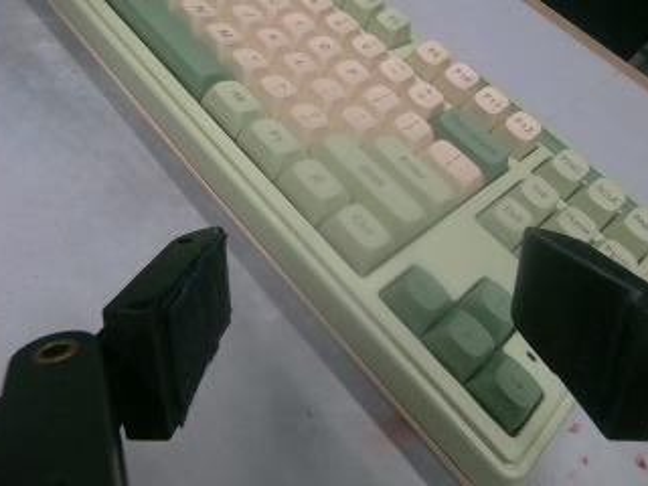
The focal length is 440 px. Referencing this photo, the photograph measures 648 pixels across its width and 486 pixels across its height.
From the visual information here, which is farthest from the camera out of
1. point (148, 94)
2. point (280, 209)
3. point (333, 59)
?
point (333, 59)

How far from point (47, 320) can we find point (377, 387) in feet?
0.336

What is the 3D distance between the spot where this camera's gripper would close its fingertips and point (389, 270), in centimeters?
3.8

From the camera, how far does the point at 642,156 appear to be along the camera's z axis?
0.294 meters

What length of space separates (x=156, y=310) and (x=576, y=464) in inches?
6.13

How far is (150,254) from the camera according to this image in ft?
0.500

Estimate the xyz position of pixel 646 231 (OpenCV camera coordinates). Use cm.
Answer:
(13.2, -0.5, 17.4)

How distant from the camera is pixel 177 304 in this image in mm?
71

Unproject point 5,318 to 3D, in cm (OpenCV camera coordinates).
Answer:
(-9.2, 2.2, 12.9)

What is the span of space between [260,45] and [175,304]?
15.5cm

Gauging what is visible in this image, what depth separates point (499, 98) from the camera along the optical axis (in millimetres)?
202

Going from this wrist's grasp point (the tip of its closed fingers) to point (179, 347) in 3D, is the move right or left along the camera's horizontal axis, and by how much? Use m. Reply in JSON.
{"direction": "left", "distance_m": 0.036}

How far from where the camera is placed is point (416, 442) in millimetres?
139

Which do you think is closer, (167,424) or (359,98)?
(167,424)

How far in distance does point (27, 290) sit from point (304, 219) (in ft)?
0.287

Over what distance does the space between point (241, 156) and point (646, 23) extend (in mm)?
1658

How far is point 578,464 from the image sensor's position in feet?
0.493

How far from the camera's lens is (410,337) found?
135mm

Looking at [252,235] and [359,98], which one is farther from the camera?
[359,98]

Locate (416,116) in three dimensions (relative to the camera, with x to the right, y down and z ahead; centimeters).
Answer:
(3.9, -5.4, 18.7)

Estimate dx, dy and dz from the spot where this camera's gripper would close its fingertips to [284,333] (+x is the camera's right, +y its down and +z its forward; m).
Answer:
(-0.025, 0.024, 0.037)

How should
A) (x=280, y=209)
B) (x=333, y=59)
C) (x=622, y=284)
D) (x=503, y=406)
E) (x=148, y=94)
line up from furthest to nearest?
(x=333, y=59), (x=148, y=94), (x=280, y=209), (x=503, y=406), (x=622, y=284)

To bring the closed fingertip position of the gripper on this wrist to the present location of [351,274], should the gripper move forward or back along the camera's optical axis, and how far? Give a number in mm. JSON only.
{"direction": "forward", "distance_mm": 32}

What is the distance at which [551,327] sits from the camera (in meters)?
0.085

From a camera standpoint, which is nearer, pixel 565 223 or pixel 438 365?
pixel 438 365

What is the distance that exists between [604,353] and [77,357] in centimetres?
8.3

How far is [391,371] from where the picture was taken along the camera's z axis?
0.135m
